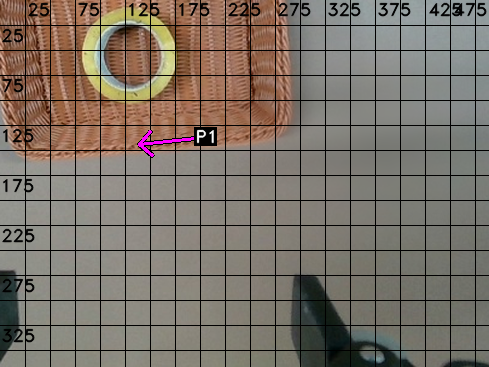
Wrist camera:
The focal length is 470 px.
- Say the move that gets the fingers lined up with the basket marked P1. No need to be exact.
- 5 cm left, 0 cm up
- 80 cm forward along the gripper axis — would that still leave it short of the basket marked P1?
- No
